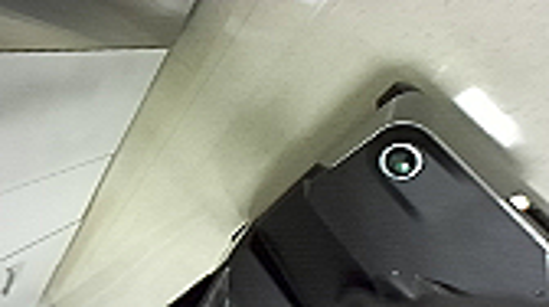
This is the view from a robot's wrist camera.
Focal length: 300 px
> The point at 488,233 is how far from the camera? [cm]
39.2 centimeters
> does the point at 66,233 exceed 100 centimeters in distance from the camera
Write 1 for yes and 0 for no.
1
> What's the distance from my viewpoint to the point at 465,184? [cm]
39.2 centimeters
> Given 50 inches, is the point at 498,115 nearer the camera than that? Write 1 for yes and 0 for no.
1
